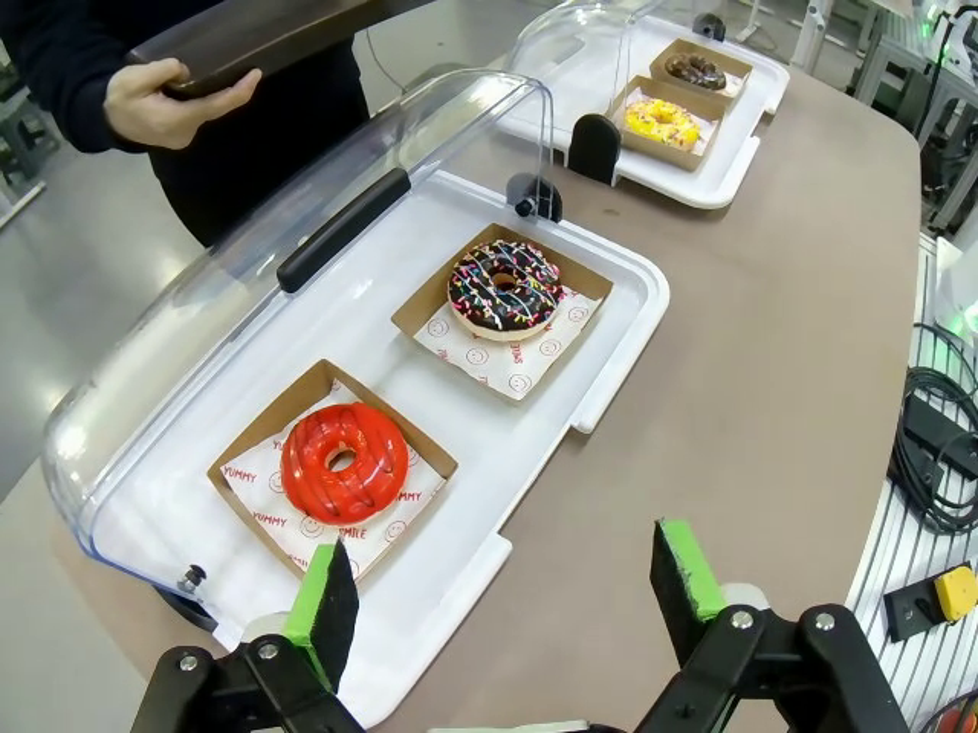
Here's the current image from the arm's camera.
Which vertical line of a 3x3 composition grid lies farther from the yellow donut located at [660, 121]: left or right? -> Left
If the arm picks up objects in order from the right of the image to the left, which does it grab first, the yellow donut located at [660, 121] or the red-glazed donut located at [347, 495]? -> The yellow donut
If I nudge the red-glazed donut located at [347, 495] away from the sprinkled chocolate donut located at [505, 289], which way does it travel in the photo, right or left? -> Left
